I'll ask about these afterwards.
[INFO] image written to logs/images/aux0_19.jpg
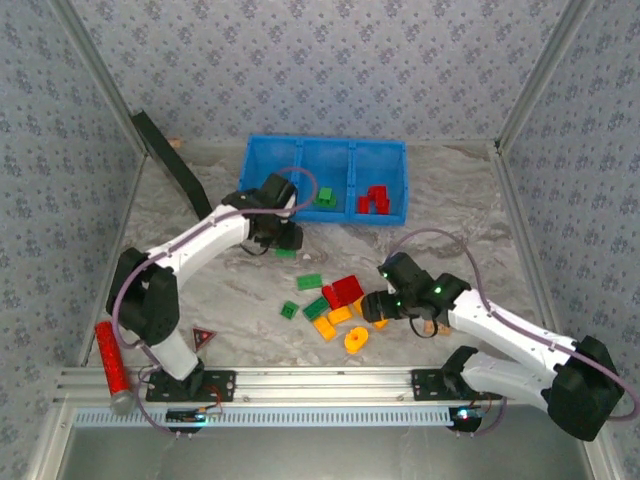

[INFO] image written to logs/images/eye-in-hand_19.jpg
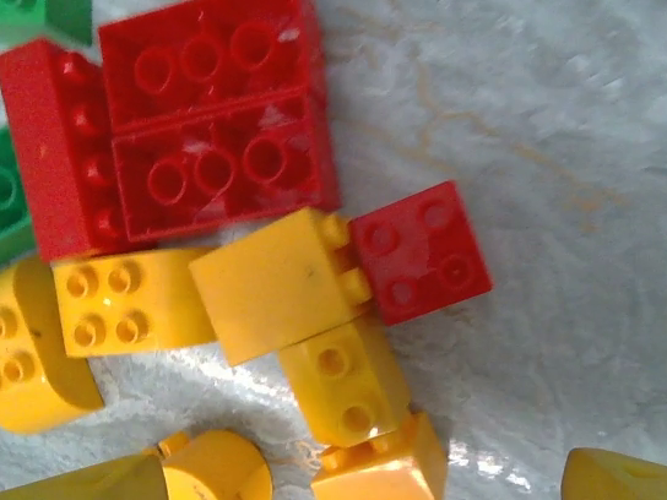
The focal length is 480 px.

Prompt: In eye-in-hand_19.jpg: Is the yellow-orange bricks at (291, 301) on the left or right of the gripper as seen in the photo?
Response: left

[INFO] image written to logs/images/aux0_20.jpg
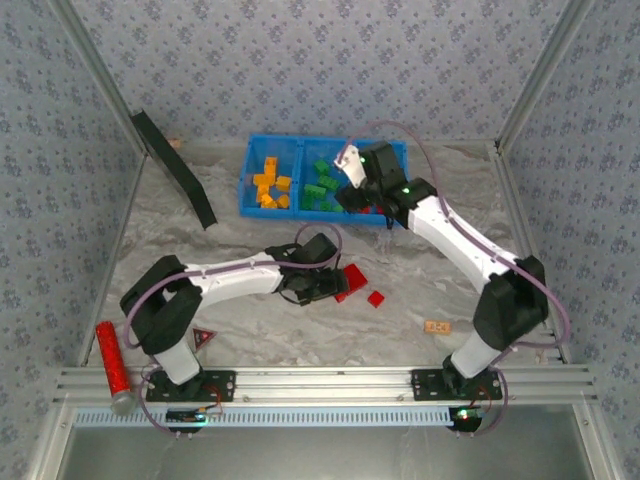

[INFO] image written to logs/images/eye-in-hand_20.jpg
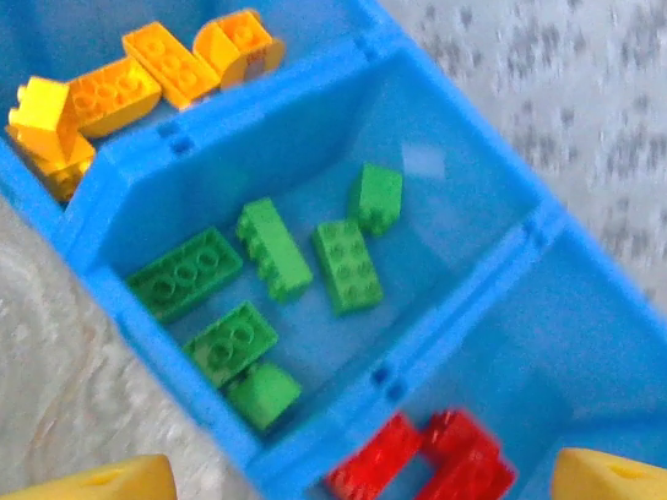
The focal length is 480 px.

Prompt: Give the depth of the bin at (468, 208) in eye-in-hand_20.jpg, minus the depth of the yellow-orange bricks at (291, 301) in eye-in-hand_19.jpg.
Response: 212 millimeters

